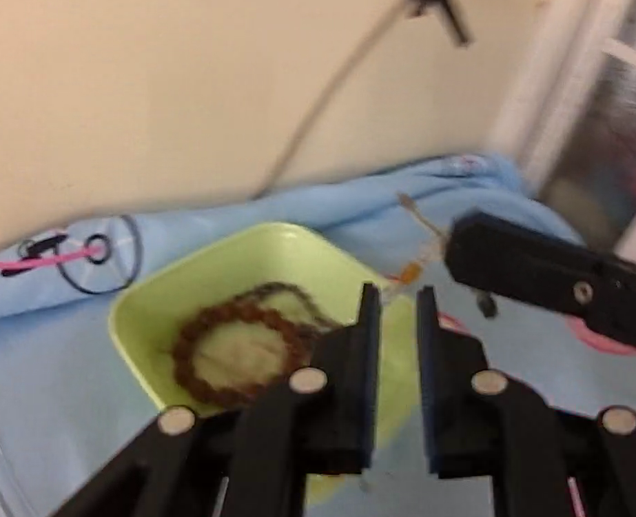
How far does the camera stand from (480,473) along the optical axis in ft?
0.231

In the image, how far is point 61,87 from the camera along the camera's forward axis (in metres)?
0.225

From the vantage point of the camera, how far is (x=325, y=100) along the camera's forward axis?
1.189ft

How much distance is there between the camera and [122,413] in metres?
0.244

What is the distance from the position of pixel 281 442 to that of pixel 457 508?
0.229 m

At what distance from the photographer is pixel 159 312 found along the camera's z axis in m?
0.277

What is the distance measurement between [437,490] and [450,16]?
422 mm

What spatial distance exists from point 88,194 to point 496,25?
464mm

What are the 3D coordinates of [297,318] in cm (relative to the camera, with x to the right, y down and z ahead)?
(-1.7, 4.6, 32.8)

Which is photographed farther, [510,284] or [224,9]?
[224,9]

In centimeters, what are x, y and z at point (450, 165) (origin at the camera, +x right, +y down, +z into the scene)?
(16.0, -11.2, 49.2)

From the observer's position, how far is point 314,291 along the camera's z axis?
1.122 feet

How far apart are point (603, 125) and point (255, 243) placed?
508 mm

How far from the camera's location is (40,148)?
242 mm

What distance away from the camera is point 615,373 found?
1.054 ft

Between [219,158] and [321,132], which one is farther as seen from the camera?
[321,132]

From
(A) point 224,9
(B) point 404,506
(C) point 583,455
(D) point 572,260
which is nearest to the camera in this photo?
(C) point 583,455

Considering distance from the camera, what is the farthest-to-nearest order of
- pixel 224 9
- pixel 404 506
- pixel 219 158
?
pixel 219 158, pixel 224 9, pixel 404 506

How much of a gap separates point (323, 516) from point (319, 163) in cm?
31.1

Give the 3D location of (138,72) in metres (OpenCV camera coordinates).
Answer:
(-0.127, -0.119, 0.251)

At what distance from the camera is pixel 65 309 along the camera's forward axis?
0.282 metres

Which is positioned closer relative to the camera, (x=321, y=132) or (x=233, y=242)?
(x=233, y=242)

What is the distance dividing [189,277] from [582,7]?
56.8cm
